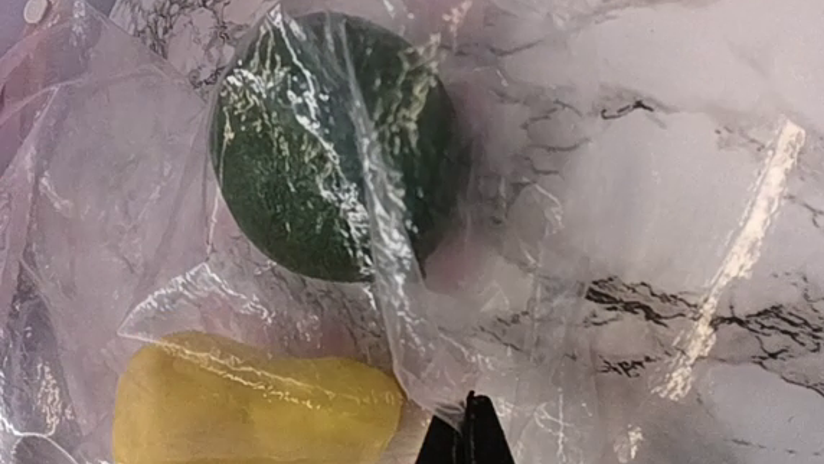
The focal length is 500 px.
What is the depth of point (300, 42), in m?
0.12
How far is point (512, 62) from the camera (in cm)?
14.7
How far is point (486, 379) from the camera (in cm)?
12.3
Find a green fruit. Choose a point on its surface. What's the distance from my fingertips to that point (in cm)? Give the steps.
Where the fingertips would meet: pixel (454, 423), depth ≈ 9.4 cm
Green fruit: pixel (319, 75), depth ≈ 11.9 cm
Forward = object depth − fingertip depth = 11.9 − 9.4 = 2.5 cm
Right of the fingertips ≈ -3.3 cm
Down from the fingertips ≈ -7.6 cm
Distance = √(forward² + right² + down²) = √(2.5² + (-3.3)² + (-7.6)²) = 8.7 cm
